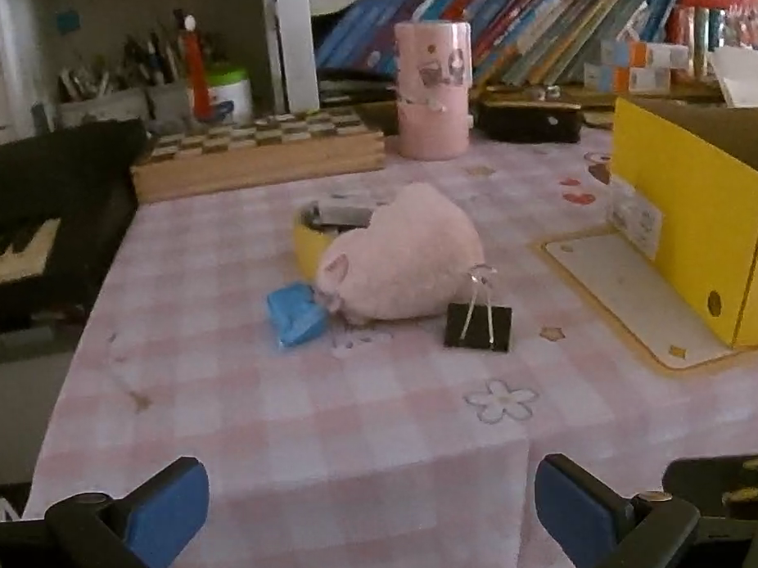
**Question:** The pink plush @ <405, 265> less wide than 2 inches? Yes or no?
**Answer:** No.

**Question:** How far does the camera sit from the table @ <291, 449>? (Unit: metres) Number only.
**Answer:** 0.322

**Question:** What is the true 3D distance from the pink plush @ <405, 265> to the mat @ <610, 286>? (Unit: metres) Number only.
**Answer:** 0.170

